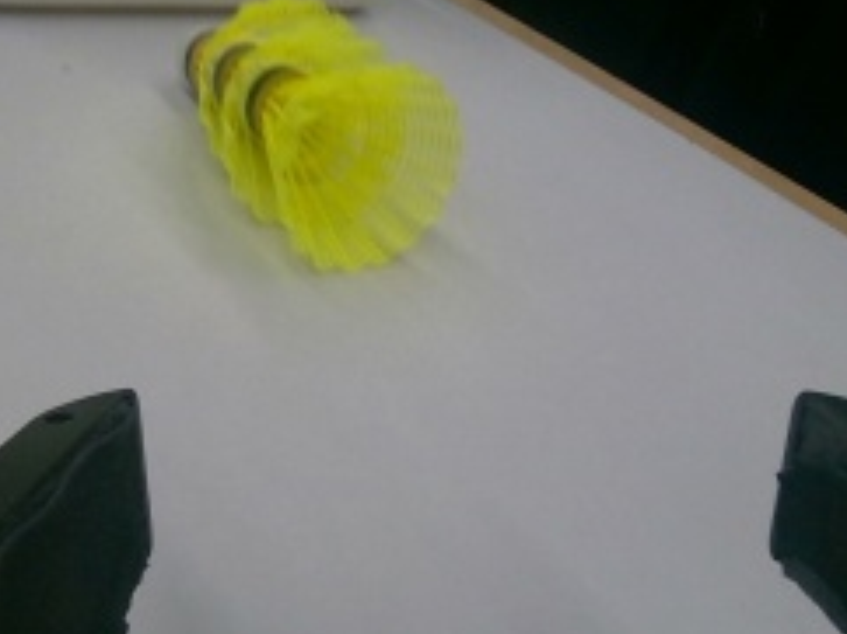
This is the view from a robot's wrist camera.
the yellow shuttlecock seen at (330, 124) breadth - 61 millimetres
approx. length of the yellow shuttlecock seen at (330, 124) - 101 millimetres
